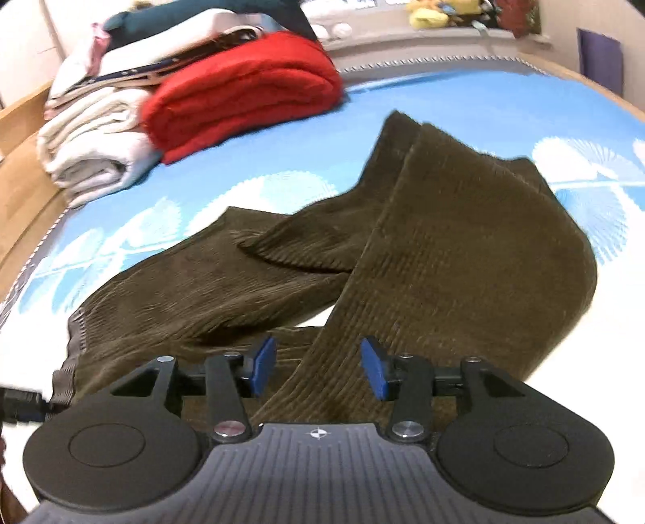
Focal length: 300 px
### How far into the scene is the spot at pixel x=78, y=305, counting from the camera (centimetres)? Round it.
45 cm, roughly.

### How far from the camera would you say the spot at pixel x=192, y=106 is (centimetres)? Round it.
Its depth is about 66 cm.

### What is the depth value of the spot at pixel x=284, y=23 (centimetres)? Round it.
Estimated at 68 cm.

